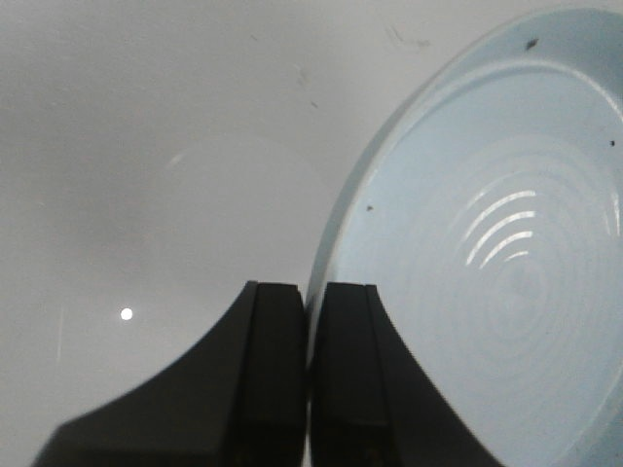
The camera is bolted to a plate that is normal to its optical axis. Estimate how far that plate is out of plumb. roughly 63°
